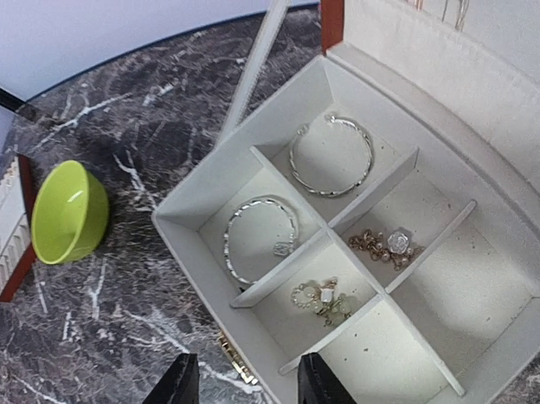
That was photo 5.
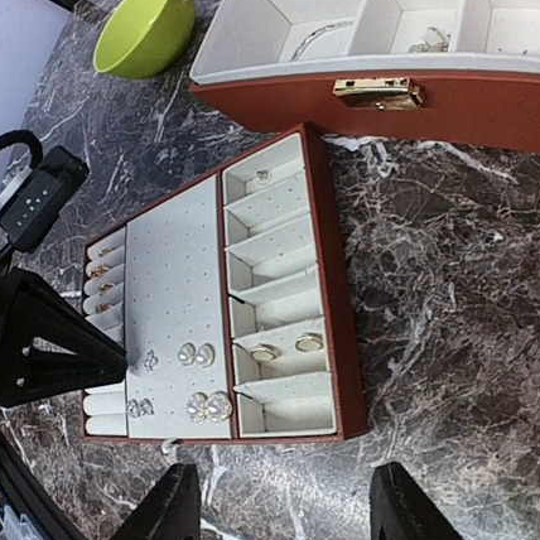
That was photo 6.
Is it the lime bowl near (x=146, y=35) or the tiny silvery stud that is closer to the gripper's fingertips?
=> the tiny silvery stud
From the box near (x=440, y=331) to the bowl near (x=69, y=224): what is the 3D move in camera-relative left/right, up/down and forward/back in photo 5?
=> left: 34.3 centimeters, up: 6.7 centimeters, forward: 15.7 centimeters
